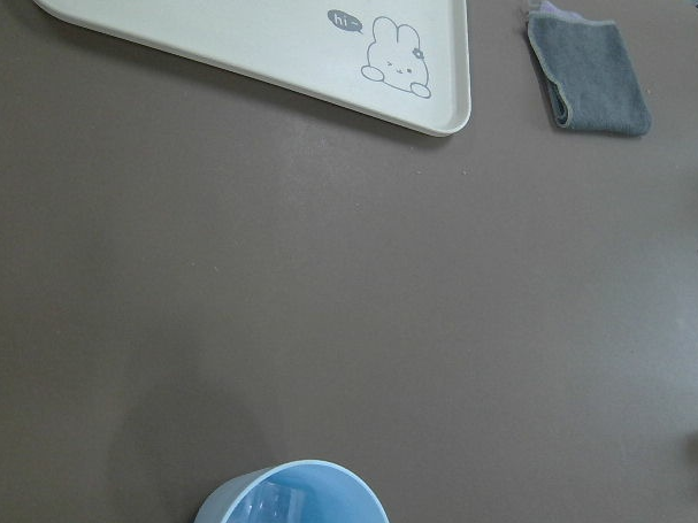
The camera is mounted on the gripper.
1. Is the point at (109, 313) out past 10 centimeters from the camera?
yep
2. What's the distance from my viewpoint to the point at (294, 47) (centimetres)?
36.8
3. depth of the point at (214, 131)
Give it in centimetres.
32.5
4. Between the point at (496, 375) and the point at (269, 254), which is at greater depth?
point at (496, 375)
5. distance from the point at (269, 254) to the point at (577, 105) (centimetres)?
32.6
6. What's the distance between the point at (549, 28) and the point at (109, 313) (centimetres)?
45.4
